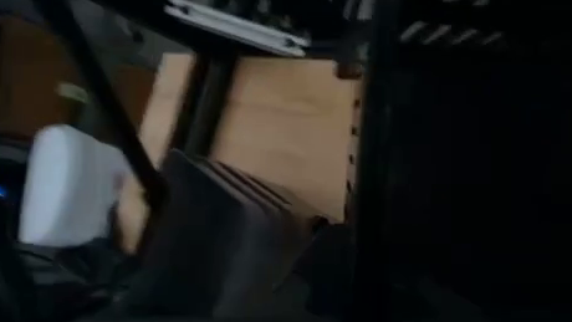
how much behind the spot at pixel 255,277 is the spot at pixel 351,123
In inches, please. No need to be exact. 4
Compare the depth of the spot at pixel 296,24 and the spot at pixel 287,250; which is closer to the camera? spot at pixel 287,250
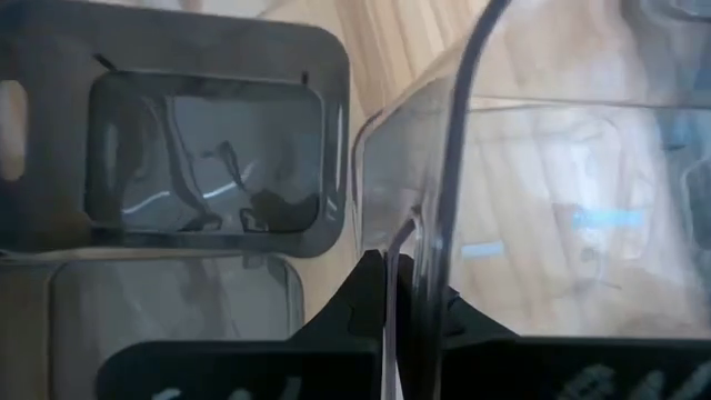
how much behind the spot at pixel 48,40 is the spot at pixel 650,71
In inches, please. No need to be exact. 3
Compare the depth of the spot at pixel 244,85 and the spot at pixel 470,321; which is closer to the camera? spot at pixel 470,321
